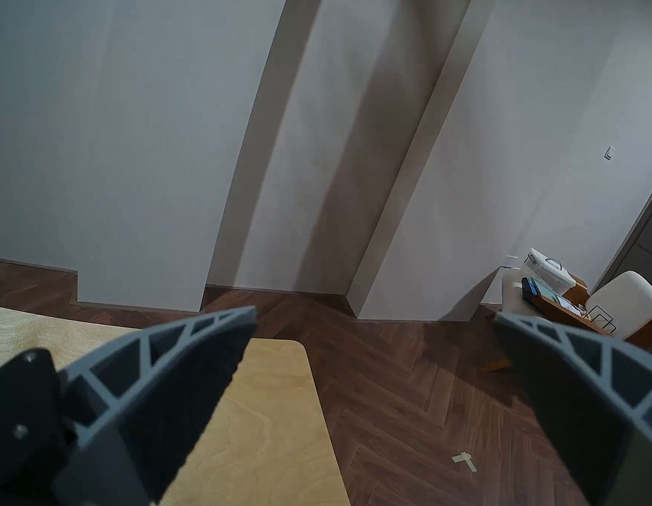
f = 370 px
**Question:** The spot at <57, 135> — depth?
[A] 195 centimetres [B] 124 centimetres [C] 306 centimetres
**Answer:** [B]

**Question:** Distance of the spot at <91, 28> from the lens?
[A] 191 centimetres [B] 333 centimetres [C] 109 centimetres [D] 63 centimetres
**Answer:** [C]

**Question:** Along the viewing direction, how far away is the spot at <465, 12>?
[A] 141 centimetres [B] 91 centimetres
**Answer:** [A]

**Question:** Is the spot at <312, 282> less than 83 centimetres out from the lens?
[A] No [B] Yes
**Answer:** [A]

